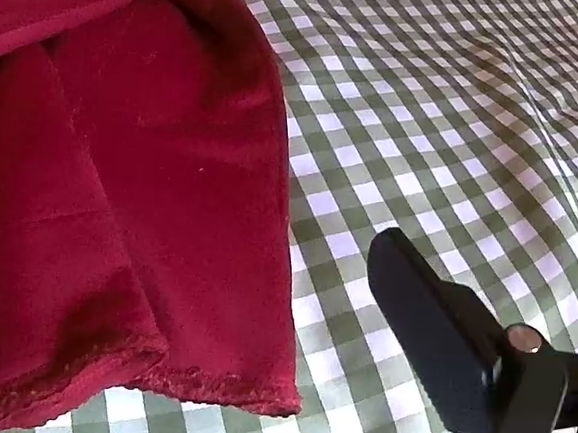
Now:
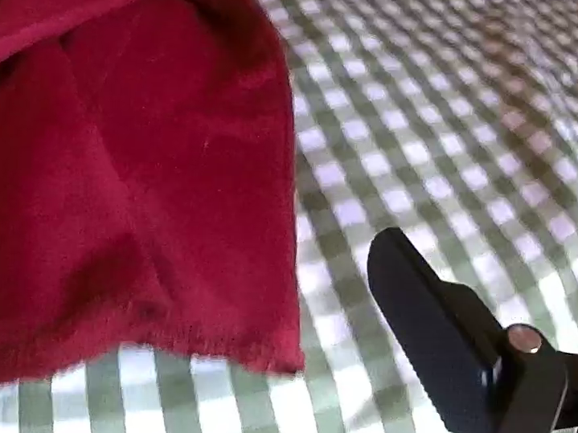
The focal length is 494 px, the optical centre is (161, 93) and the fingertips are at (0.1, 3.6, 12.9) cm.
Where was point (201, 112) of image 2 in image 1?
[192, 131]
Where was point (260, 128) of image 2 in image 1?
[253, 151]
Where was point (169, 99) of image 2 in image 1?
[159, 114]
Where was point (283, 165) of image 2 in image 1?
[277, 193]
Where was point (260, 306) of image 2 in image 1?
[255, 346]
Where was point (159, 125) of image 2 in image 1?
[150, 142]
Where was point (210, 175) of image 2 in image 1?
[203, 203]
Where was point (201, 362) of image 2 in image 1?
[194, 404]
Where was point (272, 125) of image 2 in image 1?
[266, 149]
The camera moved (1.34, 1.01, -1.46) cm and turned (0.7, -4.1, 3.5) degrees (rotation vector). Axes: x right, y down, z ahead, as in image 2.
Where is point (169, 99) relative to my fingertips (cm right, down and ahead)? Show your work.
In image 1: (159, 114)
Lens distortion: small
Corrected for the turn = (159, 114) rotated by (-0.7, 4.1, -3.5) degrees = (196, 119)
Disparity in x = 196 - 169 = 27 px
Pixels from centre = 196 - 161 = 35 px
Depth = (focal length * move right - pixels from centre * move ahead) / disparity = (494 * 1.34 - 35 * (-1.46)) / 27 = (661.96 - (-51.1)) / 27 = 713.06 / 27 = 26.4 cm
Right of the camera = (x - centre x) * depth / focal length = (169 - 161) * 26.4 / 494 = 0.4 cm
Down from the camera = (y - centre y) * depth / focal length = (99 - 93) * 26.4 / 494 = 0.3 cm
Offset = (right, down, depth) - fingertips = (0.4, 0.3, 26.4) - (0.1, 3.6, 12.9) = (0.3, -3.3, 13.5) cm
Would closing now pinch that exact spot? no
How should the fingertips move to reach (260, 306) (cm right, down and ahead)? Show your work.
In image 1: (255, 346)
Lens distortion: too large to triangulate
Depth: about 16.1 cm
Right of the camera: about 3.5 cm
Down from the camera: about 7.5 cm
Offset = (right, down, depth) - fingertips = (3.5, 7.5, 16.1) - (0.1, 3.6, 12.9) = (3.4, 3.9, 3.2) cm
Would closing now pinch that exact spot? no
